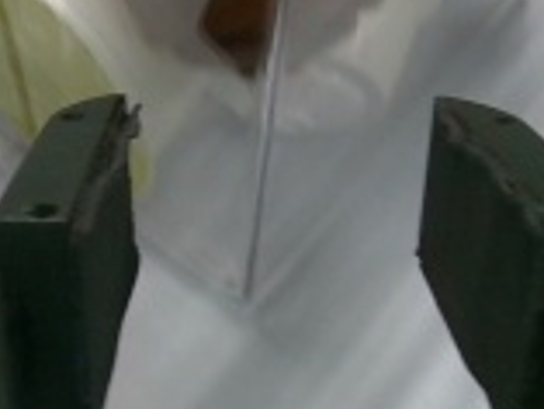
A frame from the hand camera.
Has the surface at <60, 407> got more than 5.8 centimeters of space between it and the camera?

Yes

